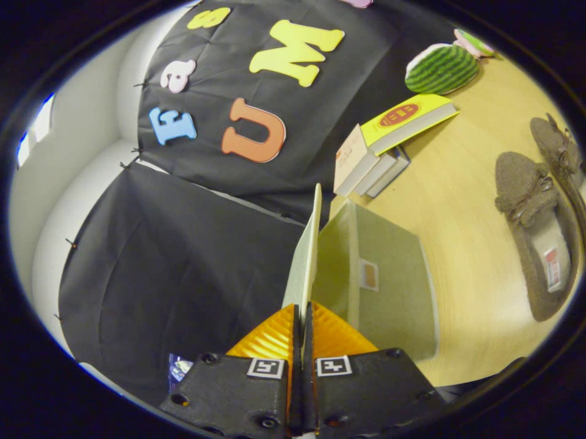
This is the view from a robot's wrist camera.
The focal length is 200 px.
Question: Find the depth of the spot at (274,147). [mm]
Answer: 880

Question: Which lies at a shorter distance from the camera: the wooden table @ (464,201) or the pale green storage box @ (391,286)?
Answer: pale green storage box

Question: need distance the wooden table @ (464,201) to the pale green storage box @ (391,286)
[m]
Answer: 0.217

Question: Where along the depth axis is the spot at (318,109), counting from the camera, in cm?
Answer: 69.2

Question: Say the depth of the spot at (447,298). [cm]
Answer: 20.1

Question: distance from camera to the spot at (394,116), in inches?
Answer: 17.3

